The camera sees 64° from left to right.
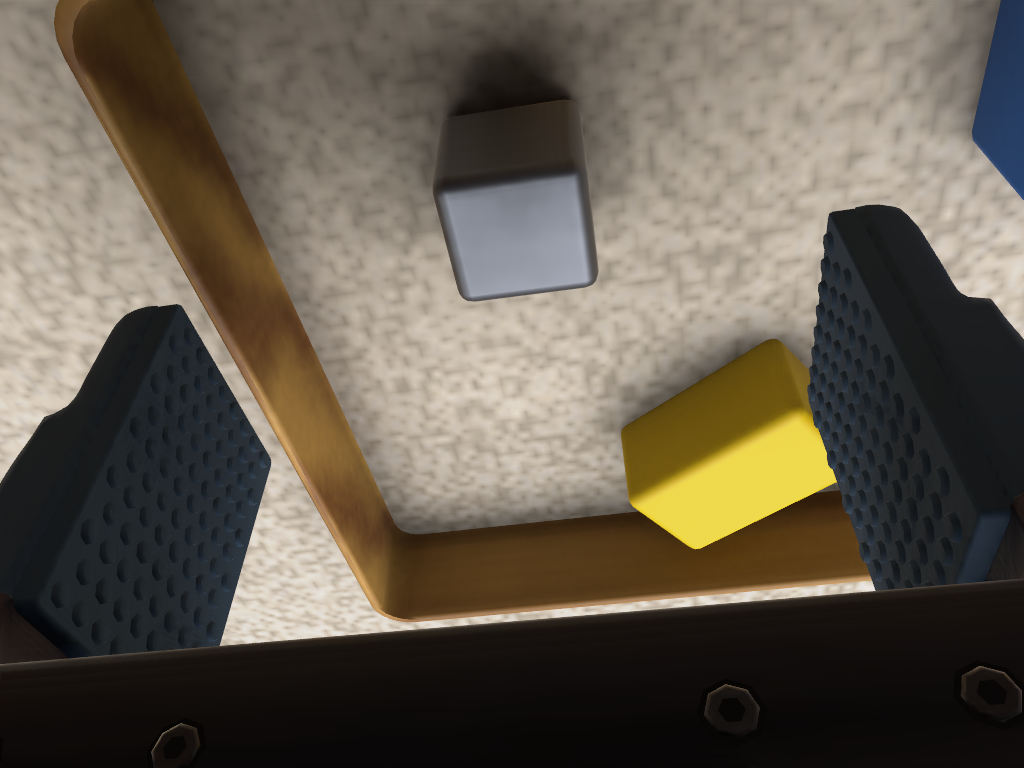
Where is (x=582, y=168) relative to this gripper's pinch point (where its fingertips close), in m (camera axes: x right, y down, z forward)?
(0.012, -0.032, 0.011)

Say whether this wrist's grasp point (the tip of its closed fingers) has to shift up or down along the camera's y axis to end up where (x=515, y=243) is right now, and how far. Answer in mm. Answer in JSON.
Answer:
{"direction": "up", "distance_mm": 21}

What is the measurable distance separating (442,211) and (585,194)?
0.026 m

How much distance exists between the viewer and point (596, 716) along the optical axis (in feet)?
0.200

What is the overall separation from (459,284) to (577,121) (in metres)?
0.038

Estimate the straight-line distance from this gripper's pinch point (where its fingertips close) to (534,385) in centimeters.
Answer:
8.1

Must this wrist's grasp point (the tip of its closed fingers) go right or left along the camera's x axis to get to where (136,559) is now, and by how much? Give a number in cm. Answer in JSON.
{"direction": "left", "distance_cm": 4.8}

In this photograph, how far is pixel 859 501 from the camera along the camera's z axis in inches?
4.39

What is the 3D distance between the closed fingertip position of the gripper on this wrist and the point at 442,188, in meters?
0.034

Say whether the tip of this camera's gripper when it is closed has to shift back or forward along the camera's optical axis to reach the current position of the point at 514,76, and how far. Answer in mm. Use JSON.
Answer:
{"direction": "forward", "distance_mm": 25}

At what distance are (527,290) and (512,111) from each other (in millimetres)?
35

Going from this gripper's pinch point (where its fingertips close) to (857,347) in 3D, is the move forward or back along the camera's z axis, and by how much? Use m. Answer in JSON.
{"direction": "back", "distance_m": 0.027}

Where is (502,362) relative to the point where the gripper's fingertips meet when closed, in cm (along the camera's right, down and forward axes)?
(-0.2, 0.0, 7.5)

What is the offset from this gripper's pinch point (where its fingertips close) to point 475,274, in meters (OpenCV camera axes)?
(-0.007, -0.016, 0.025)

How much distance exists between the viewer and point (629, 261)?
18.5 cm

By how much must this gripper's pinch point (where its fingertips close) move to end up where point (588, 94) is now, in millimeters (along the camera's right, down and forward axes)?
(15, -51, 27)

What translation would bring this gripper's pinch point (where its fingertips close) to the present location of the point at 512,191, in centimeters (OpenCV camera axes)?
(0.0, -2.9, 1.2)

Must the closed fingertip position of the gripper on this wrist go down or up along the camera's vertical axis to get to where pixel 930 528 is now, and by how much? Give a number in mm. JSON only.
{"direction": "down", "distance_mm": 20}

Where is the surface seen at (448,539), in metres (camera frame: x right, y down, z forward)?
(-0.020, 0.049, 0.255)

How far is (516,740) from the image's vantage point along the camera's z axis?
0.199 ft
